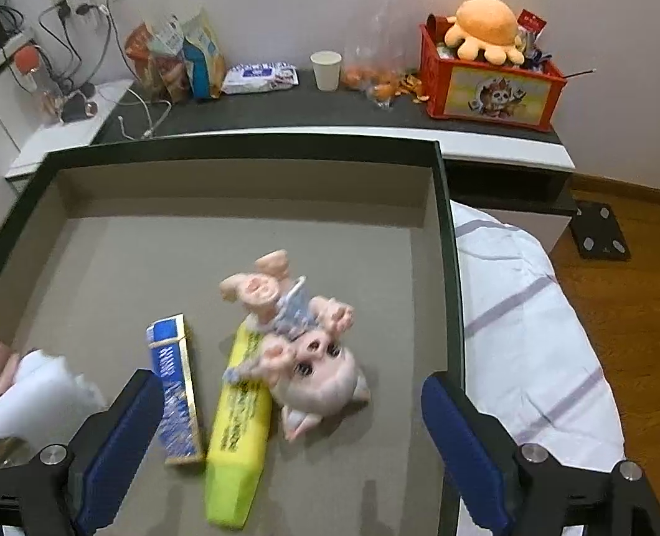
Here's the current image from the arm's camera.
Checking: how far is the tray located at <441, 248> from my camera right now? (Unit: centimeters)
18.8 cm, roughly.
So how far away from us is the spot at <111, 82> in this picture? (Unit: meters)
Close to 0.946 m.
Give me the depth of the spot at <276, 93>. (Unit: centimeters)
90.2 cm.
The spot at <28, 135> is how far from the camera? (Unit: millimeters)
Close to 845 mm.
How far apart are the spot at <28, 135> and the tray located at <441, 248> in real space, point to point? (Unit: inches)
About 48.2 in apart.
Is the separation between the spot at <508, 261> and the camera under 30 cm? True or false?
true
